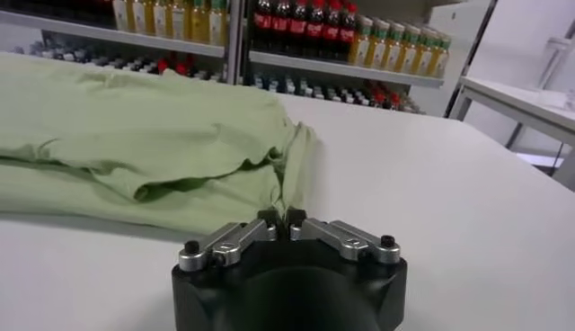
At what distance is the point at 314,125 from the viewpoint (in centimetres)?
43.1

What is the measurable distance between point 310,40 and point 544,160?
7.159 ft

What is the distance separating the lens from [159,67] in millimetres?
1255

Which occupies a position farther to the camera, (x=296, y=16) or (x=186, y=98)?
(x=296, y=16)

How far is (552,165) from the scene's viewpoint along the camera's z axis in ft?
7.50

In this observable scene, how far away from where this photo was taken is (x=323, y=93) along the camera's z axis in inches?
56.73

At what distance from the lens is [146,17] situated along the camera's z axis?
1.16 m

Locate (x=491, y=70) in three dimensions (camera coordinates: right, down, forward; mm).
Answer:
(1346, -659, 1978)

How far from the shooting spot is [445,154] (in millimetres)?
410

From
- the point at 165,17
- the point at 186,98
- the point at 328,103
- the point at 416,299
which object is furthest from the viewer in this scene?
the point at 165,17

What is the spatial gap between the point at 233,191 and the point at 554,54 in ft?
4.58

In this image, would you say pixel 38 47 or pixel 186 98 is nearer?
pixel 186 98

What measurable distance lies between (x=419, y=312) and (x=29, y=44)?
5.805 feet

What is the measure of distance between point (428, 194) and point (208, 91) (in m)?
0.34

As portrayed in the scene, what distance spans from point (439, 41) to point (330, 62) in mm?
485

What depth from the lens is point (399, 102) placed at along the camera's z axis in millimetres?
1395

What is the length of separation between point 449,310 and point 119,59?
155.7cm

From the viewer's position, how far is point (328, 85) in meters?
1.50

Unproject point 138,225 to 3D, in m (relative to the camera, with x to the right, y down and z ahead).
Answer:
(-0.122, 0.045, 0.238)

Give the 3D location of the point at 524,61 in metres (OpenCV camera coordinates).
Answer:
(1.549, -0.712, 1.960)

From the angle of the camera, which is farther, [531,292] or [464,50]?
[464,50]

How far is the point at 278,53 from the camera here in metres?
1.23

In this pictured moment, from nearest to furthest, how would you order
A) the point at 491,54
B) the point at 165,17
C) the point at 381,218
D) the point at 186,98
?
the point at 381,218 → the point at 186,98 → the point at 165,17 → the point at 491,54
